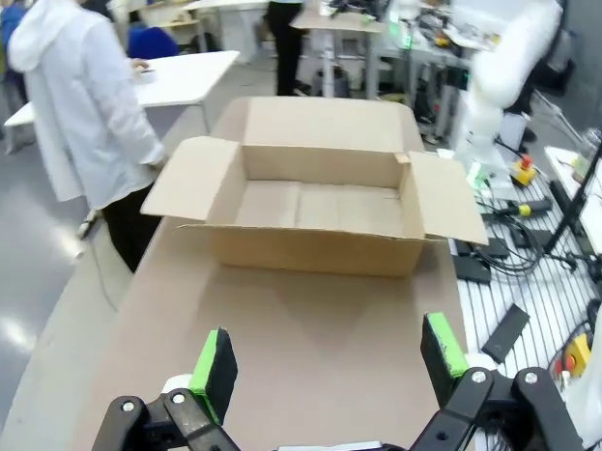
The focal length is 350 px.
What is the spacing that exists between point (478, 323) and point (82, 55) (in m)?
1.151

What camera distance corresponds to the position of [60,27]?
0.640 m

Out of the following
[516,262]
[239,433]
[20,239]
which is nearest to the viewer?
[239,433]

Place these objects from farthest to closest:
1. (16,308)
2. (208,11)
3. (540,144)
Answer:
(208,11) > (540,144) > (16,308)

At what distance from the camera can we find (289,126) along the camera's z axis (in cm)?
74.1

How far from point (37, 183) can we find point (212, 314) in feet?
9.192

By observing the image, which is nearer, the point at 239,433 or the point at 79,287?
the point at 239,433

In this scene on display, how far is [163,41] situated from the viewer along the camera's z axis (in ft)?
8.220

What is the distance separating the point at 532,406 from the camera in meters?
0.071

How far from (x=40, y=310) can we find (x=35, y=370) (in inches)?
14.93

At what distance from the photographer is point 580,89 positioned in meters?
2.451

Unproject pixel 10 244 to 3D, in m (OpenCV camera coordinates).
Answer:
(-2.059, 0.112, 1.859)

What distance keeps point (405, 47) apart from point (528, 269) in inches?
70.47

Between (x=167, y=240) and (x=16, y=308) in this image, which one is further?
(x=16, y=308)

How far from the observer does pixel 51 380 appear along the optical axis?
121.6 centimetres

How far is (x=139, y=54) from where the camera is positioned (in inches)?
97.60

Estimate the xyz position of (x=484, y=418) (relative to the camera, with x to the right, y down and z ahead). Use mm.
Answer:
(55, 57, 83)

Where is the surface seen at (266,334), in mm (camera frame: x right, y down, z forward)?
(-55, 170, 525)

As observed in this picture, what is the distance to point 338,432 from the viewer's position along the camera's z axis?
0.416m

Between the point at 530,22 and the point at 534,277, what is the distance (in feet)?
2.202

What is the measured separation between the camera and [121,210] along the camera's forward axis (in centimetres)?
112.8

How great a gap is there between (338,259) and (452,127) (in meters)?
2.201

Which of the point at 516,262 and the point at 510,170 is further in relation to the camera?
the point at 510,170
